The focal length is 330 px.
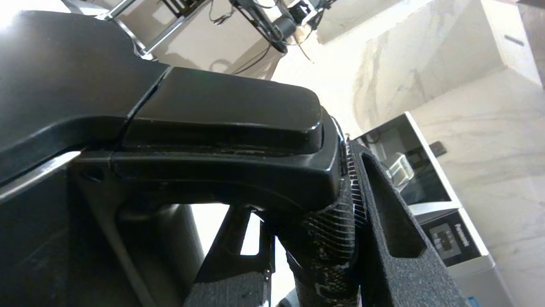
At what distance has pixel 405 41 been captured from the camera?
1.409 metres

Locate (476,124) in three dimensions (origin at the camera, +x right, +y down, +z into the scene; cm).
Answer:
(76.8, -10.8, 120.7)

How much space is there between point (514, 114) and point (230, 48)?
110.6 centimetres

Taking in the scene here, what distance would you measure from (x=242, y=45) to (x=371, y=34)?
0.586 m

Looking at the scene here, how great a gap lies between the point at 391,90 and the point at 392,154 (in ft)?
2.909

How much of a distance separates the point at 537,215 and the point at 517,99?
55.3 centimetres

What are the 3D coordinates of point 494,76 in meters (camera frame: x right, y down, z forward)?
(0.943, -0.327, 1.368)

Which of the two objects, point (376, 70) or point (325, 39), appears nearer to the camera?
point (376, 70)

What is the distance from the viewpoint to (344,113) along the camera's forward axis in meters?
1.541

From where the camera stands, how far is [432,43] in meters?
1.398

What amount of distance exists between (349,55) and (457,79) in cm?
49.8

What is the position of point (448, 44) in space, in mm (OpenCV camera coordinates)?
(752, -465, 1388)

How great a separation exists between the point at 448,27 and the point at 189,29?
3.509 feet

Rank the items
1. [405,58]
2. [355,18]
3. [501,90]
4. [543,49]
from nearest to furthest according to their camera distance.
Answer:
[543,49]
[501,90]
[405,58]
[355,18]

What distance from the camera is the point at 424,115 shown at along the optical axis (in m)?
1.451

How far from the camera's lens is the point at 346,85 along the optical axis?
155.1 centimetres

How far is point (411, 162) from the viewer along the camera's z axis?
67.0cm

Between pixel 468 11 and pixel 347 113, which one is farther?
pixel 347 113

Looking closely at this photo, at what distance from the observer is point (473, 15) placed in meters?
1.320

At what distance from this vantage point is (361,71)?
1506 millimetres

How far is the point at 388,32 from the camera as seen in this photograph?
140.5 cm

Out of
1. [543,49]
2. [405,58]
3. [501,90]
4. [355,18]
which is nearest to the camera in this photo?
[543,49]

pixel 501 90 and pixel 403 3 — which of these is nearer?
pixel 501 90
